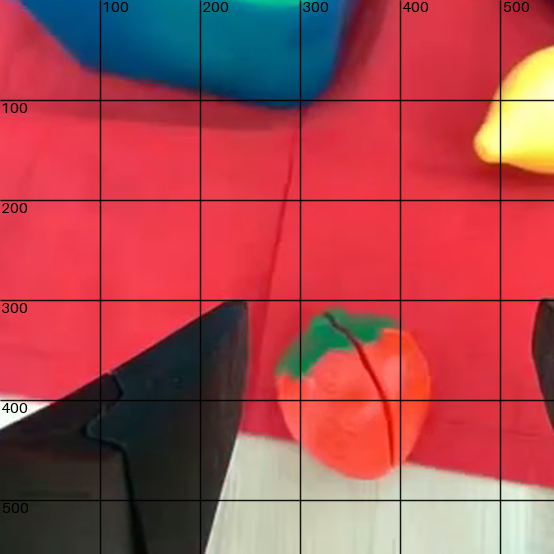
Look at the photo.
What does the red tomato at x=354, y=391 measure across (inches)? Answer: 1.6
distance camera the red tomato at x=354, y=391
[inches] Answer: 5.9
